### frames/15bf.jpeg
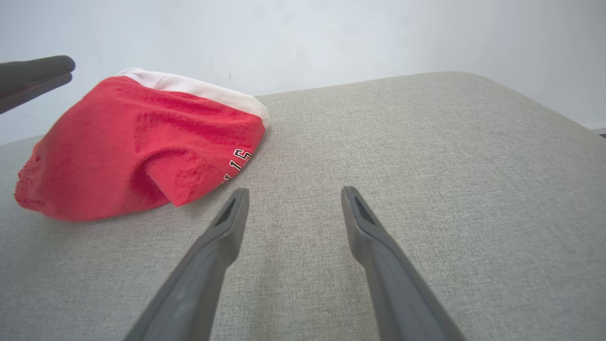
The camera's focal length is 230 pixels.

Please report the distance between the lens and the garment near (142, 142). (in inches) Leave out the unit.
6.4

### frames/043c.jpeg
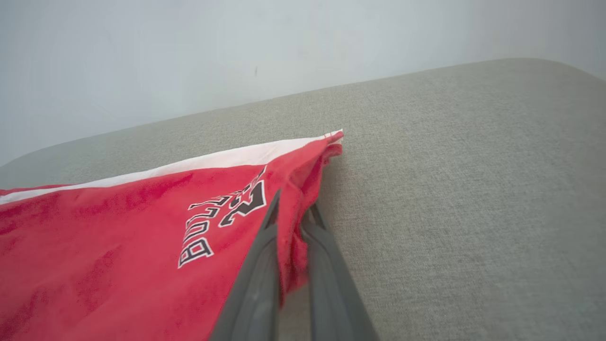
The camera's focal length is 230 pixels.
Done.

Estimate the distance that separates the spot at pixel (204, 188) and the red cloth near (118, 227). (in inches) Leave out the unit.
3.1

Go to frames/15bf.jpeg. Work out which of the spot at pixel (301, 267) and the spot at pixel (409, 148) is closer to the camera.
spot at pixel (301, 267)

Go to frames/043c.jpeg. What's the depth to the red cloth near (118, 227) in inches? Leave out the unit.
7.6

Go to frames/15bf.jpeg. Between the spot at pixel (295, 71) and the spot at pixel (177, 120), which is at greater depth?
spot at pixel (295, 71)

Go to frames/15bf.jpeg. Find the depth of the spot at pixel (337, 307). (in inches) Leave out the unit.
5.2

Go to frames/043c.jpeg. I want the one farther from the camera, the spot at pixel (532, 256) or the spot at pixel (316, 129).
spot at pixel (316, 129)

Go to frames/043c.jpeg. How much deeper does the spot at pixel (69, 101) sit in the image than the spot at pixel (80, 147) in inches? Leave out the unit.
6.9

